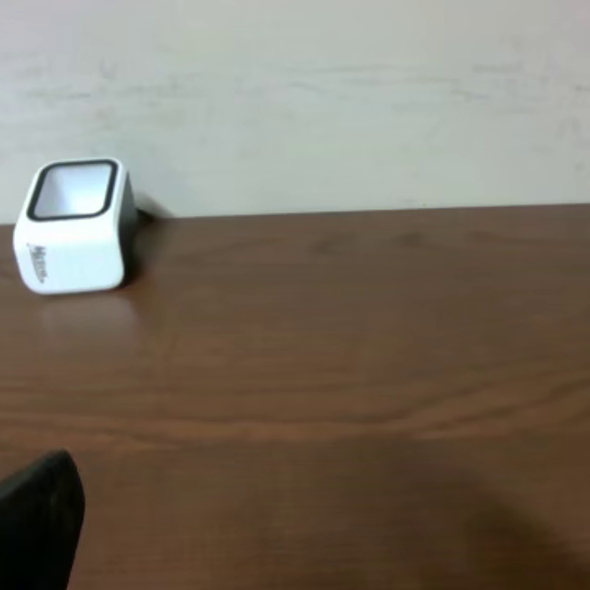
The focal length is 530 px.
Approach-axis distance from fingertips to the small white box at (74, 228), please. (in inches)
14.1 inches

Looking at the image, how far left or right of the fingertips is the small white box at (74, 228), in inches?
Left by 8.8 inches

